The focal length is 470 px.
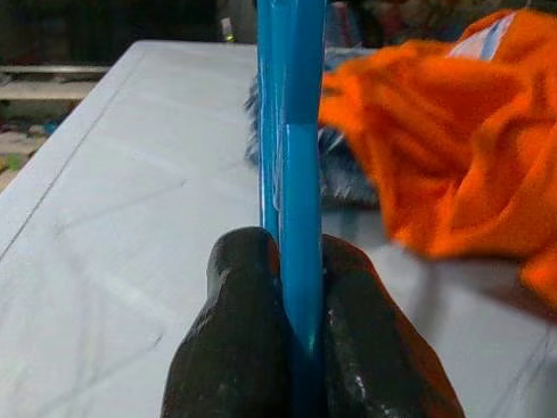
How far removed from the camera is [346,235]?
0.270 meters

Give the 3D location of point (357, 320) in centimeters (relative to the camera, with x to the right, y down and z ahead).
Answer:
(1.1, 1.6, 6.6)

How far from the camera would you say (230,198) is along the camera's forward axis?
1.001ft

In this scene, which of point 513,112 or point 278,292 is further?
point 513,112

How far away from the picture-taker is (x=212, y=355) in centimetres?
6.1

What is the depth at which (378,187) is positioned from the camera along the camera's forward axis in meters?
0.252

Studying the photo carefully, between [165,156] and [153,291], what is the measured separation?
6.54 inches

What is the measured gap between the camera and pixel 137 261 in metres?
0.239

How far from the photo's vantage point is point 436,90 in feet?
0.883

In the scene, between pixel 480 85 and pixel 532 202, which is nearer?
pixel 532 202

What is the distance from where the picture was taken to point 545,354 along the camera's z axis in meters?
0.199

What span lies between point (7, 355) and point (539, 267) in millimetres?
225

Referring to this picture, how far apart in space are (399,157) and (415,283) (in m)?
0.071

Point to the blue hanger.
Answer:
(291, 156)

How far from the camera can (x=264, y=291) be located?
0.235 feet

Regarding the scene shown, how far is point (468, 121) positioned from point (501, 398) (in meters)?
0.147

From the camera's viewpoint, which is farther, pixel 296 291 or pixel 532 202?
pixel 532 202

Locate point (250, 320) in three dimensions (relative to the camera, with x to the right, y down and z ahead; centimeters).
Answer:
(-0.4, 1.6, 6.5)
